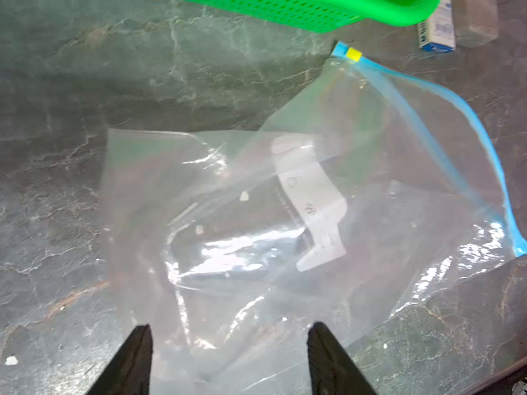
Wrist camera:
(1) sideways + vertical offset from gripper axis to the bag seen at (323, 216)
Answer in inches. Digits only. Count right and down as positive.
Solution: (3.6, 3.7)
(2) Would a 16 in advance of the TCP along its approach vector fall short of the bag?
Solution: no
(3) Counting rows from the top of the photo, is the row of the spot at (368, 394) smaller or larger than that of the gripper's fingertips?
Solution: larger
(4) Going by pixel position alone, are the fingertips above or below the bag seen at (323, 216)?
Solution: below
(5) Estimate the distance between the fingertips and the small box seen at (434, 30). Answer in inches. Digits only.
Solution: 16.9
